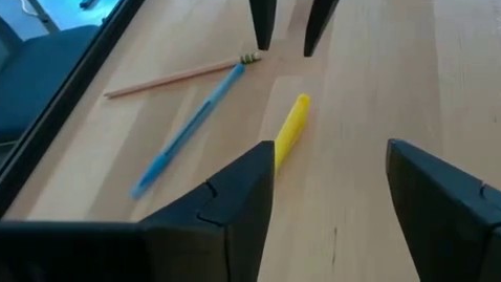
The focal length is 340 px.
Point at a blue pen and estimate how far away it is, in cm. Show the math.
Pixel: (159, 163)
Endpoints: (133, 196), (240, 64)
Size in the image = sqrt((240 - 133)^2 + (196 - 64)^2) = 170 px
Real size ≈ 15.2 cm
Distance from the camera = focal length * real size / size in the image = 340 * 15.2 / 170 = 30.4 cm
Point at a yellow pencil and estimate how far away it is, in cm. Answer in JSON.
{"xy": [288, 135], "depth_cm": 26.3}
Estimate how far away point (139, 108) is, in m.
0.35
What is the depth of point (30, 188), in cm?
32.9
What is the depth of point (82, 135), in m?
0.35
